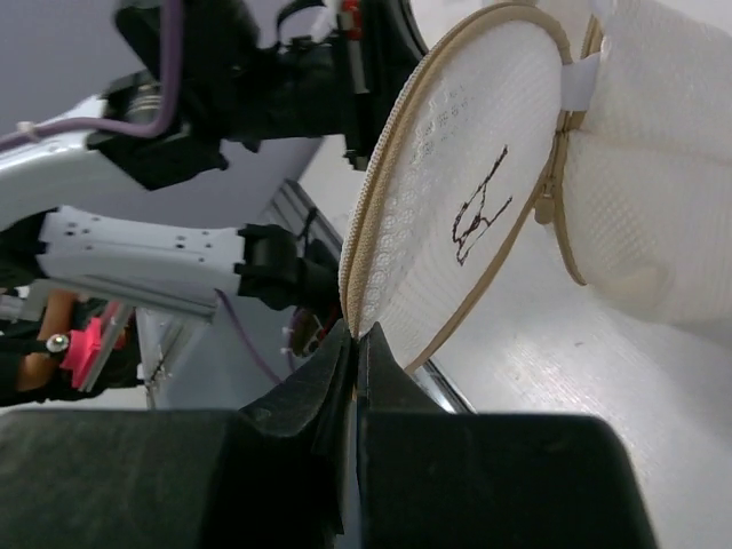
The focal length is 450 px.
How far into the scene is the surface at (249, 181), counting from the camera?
795 millimetres
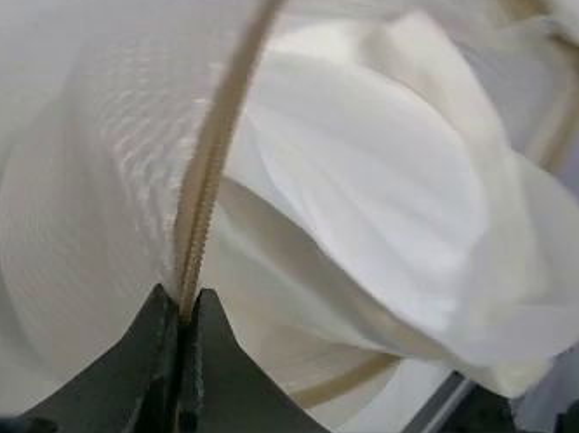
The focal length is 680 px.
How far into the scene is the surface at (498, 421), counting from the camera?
560 millimetres
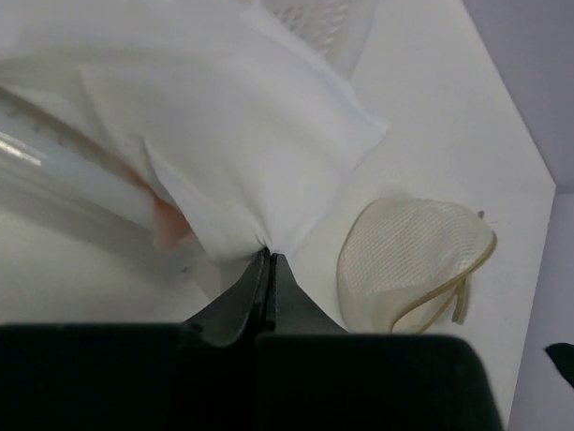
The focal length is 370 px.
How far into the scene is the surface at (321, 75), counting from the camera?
199 millimetres
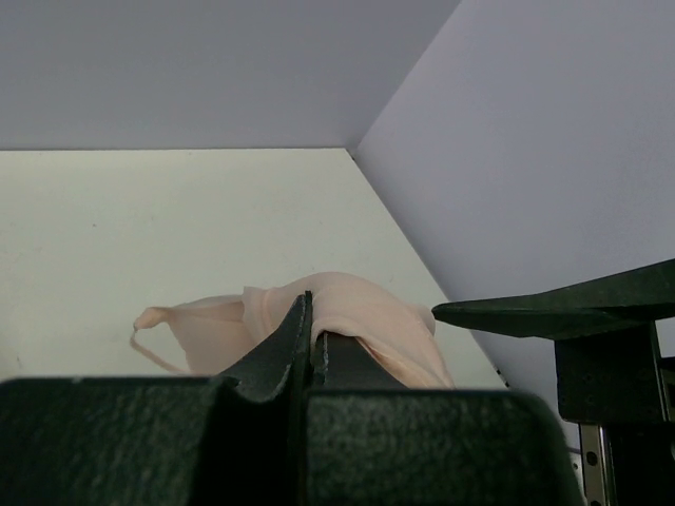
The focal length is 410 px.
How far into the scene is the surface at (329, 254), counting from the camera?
791 millimetres
